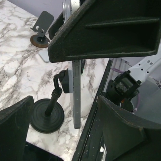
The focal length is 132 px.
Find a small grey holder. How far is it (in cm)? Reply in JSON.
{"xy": [42, 25], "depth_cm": 56.0}
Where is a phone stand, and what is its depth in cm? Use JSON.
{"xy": [47, 115], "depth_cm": 40.2}
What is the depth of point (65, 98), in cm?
48.0
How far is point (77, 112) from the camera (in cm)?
14.8
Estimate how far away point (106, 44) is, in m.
0.100
